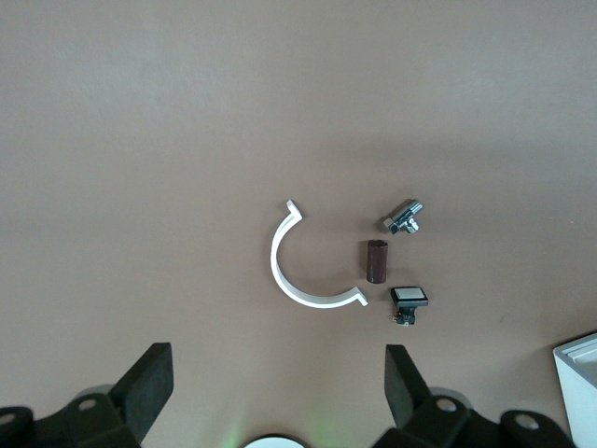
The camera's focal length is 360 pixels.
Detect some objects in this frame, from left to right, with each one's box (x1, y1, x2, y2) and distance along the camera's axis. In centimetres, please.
1. white curved plastic hook: [271, 201, 368, 309]; 51.4 cm
2. dark brown cylinder: [367, 240, 388, 284]; 53.0 cm
3. silver metal connector: [383, 200, 423, 234]; 52.1 cm
4. black electronic component: [391, 287, 428, 327]; 55.1 cm

